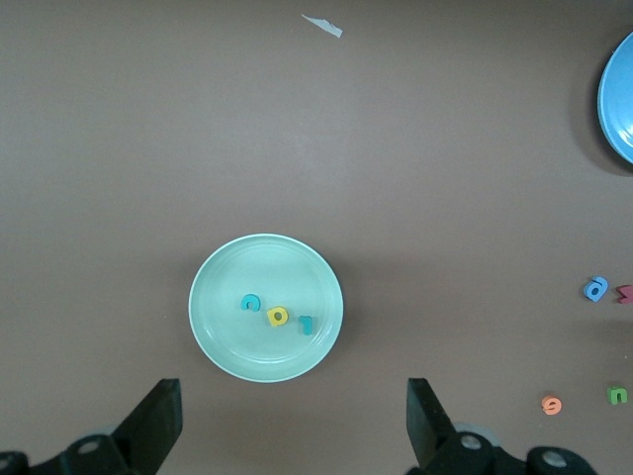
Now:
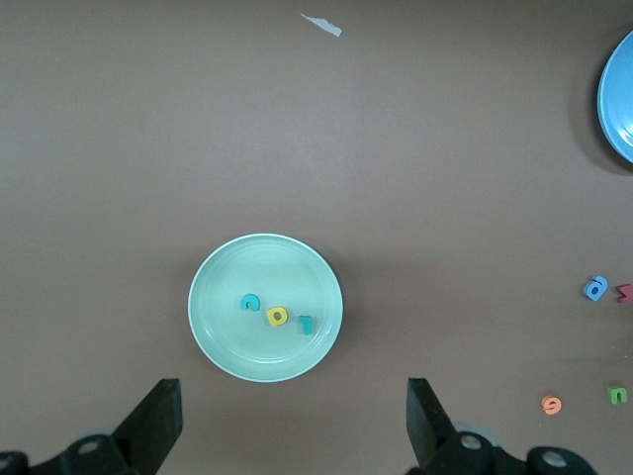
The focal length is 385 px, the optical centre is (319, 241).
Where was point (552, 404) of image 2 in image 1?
[552, 404]
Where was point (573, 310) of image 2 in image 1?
[573, 310]
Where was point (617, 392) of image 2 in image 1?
[617, 393]
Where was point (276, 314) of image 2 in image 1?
[276, 314]
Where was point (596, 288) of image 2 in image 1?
[597, 289]
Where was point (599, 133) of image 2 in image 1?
[600, 134]
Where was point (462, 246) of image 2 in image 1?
[462, 247]
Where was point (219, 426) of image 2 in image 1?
[219, 426]
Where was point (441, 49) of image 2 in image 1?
[442, 50]
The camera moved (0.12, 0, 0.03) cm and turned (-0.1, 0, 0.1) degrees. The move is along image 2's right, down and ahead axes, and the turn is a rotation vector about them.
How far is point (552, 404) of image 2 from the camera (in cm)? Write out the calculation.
In image 1: (552, 404)
Lens distortion: small
Without the rotation = (552, 404) rotated by (0.1, 0, -0.1) degrees = (552, 403)
Disparity in y = 403 - 404 = -1 px, too small to triangulate
Depth by eye ≈ 54.6 cm
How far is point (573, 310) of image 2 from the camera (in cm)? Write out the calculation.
In image 1: (573, 310)
Lens distortion: small
Without the rotation = (573, 310) rotated by (0.1, 0, -0.1) degrees = (573, 309)
Disparity in y = 309 - 310 = -1 px, too small to triangulate
Depth by eye ≈ 53.6 cm
